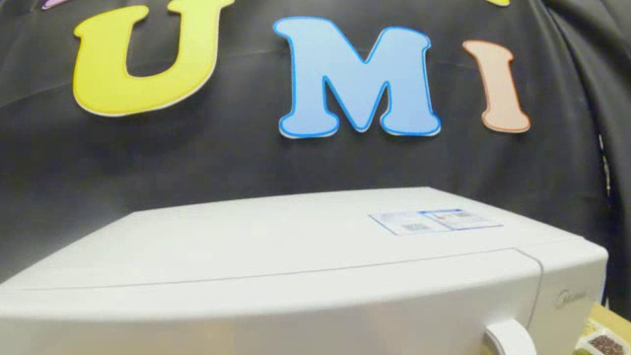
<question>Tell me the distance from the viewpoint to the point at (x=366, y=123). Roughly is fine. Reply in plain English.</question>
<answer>From the lens, the point at (x=366, y=123) is about 0.65 m away.</answer>
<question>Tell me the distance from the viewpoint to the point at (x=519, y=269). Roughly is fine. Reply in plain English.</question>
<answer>From the lens, the point at (x=519, y=269) is about 0.13 m away.</answer>
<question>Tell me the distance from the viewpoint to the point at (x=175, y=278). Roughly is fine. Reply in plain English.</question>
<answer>From the lens, the point at (x=175, y=278) is about 0.14 m away.</answer>
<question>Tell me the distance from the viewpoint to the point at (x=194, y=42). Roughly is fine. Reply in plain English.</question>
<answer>From the lens, the point at (x=194, y=42) is about 0.56 m away.</answer>
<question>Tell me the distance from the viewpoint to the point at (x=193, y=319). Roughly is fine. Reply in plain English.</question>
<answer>From the lens, the point at (x=193, y=319) is about 0.11 m away.</answer>
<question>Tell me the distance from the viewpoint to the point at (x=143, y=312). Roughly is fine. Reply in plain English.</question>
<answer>From the lens, the point at (x=143, y=312) is about 0.11 m away.</answer>
